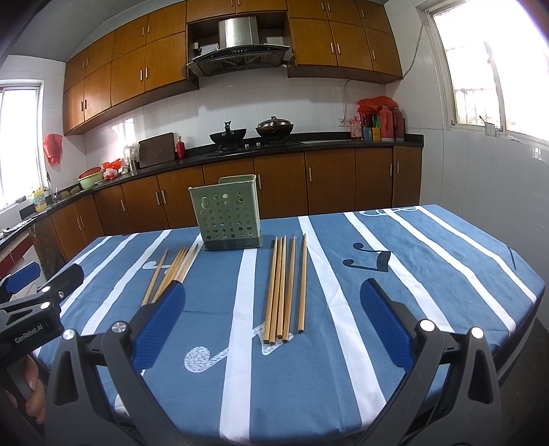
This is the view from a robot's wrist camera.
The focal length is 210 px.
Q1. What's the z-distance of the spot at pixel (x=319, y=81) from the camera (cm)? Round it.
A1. The depth is 175 centimetres.

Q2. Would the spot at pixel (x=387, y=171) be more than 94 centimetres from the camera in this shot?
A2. Yes.

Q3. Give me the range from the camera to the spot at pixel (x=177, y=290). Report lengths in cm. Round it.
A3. Approximately 10 centimetres.

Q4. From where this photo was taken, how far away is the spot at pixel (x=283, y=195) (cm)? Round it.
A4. About 159 centimetres.

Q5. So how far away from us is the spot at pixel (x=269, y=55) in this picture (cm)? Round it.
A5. Depth: 136 centimetres.

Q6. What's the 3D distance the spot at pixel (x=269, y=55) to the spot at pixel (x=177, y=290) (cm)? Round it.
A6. Looks like 192 centimetres.

